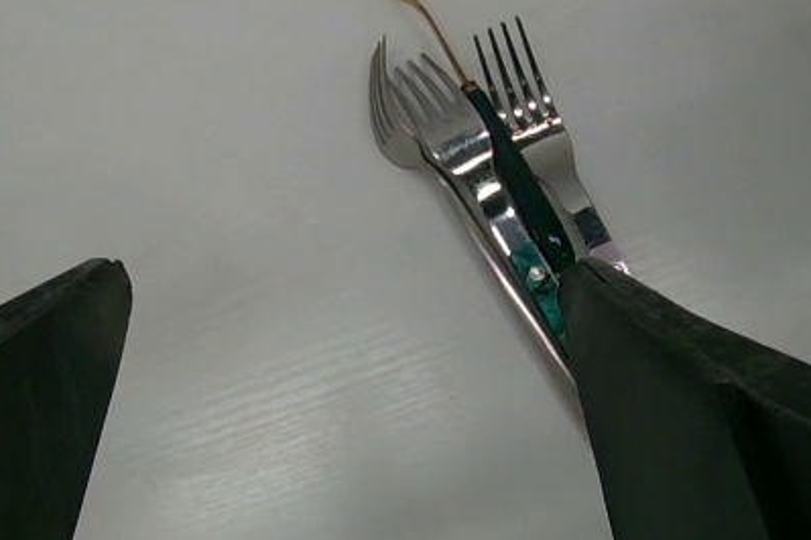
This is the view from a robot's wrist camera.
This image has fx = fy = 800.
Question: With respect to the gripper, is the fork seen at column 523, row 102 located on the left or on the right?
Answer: Right.

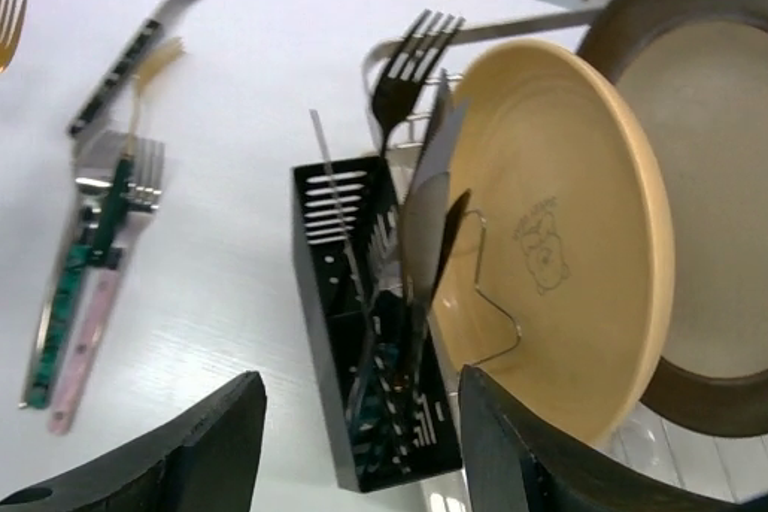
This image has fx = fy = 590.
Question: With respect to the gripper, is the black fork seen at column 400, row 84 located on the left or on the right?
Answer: Right.

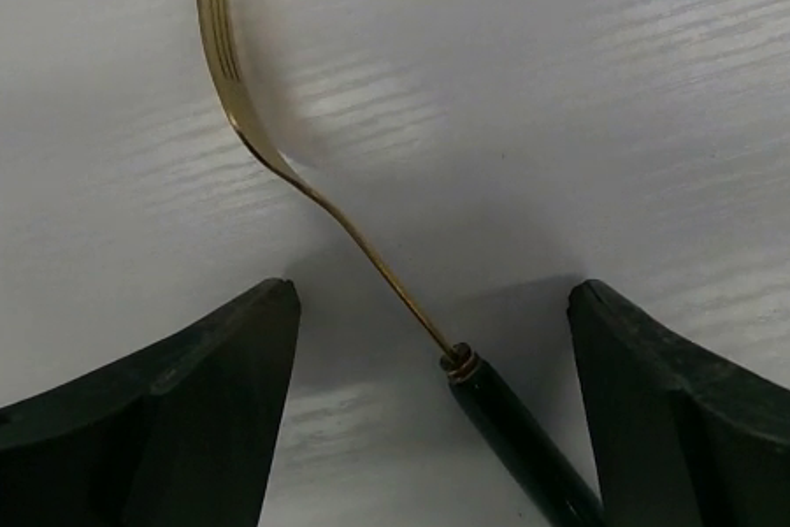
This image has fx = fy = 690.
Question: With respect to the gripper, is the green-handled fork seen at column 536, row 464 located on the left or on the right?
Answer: Right.

